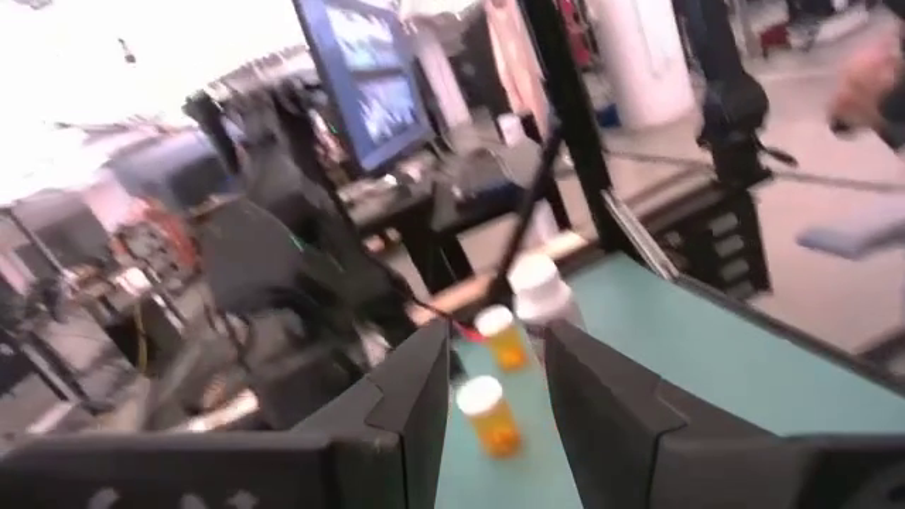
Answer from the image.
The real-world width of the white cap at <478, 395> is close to 4 cm.
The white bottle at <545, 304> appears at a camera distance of 47 cm.
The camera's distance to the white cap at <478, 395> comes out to 45 cm.
